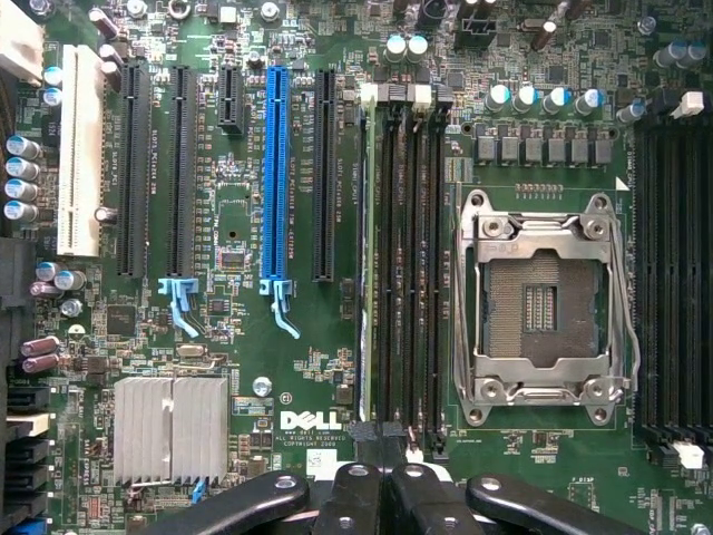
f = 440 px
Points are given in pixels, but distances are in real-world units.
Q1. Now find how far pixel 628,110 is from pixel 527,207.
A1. 6.1 cm

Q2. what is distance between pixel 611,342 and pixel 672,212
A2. 6.5 cm

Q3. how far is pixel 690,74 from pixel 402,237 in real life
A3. 15.4 cm

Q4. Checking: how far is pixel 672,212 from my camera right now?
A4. 19.4 cm

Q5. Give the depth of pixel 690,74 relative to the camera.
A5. 19.9 cm

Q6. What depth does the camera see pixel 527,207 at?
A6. 19.5 cm

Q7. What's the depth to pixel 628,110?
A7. 19.1 cm

